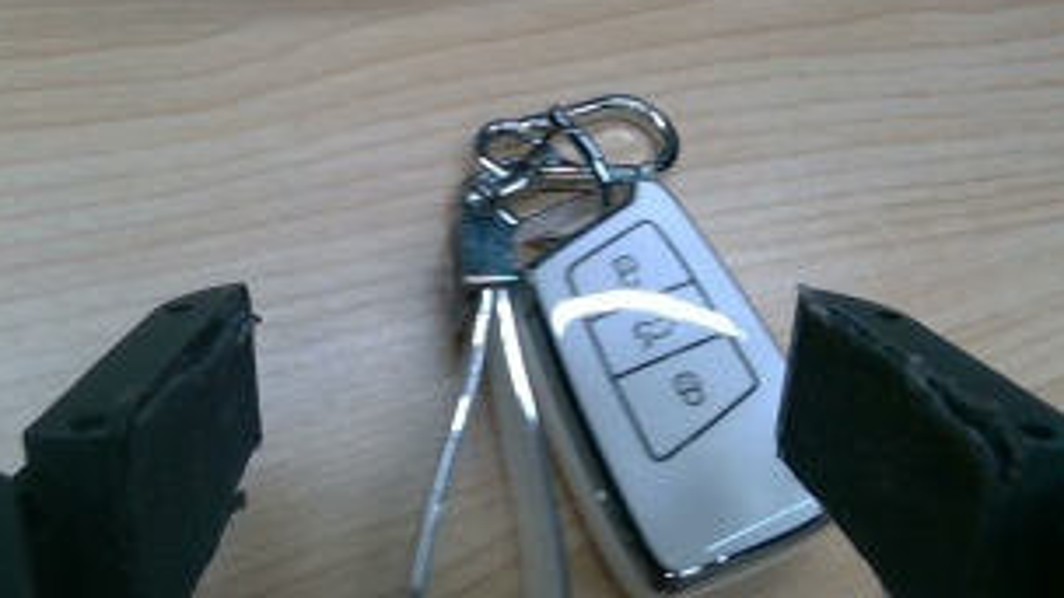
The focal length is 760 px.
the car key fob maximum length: 6 cm.
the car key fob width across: 4 cm.
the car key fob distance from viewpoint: 12 cm.
